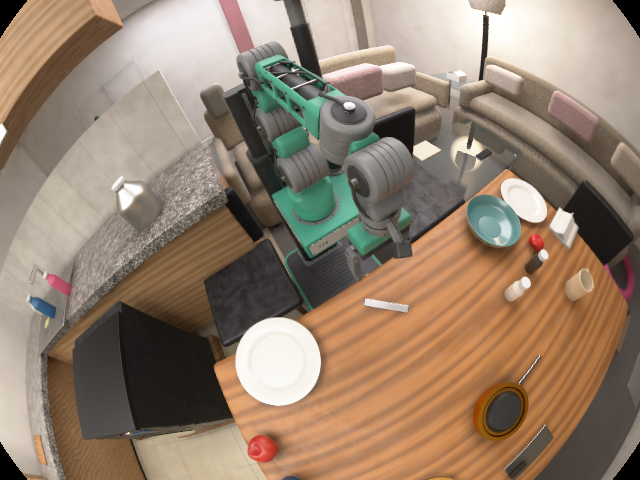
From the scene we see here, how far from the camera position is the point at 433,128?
75.41 inches

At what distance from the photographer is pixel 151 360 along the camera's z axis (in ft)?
2.375

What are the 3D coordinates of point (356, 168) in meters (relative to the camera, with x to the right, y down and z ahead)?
(0.044, -0.086, 0.264)

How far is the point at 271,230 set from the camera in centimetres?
187.4

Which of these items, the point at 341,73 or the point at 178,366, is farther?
the point at 341,73

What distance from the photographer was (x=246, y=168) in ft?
5.184

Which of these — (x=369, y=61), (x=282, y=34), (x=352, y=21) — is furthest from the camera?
(x=352, y=21)

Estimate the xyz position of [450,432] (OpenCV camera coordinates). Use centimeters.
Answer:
(33.4, 49.2, 36.6)

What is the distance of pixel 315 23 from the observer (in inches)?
99.45

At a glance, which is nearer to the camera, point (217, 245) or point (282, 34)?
point (217, 245)

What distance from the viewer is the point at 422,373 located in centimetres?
48.0

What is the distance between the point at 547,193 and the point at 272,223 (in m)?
2.547

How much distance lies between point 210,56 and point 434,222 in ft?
11.689

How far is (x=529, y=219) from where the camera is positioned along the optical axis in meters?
0.603

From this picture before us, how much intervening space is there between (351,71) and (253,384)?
5.948 ft

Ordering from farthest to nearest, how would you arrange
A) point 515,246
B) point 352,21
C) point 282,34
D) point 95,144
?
point 352,21 > point 282,34 > point 95,144 > point 515,246

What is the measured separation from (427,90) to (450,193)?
150.2cm

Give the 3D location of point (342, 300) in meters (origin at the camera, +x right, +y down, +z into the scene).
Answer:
(0.065, 0.175, 0.643)

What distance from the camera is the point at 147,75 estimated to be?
194.2 centimetres

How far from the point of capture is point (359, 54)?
5.530 ft

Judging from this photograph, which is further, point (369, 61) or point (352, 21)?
point (352, 21)

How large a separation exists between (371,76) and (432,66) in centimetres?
247.1

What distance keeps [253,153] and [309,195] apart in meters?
0.255
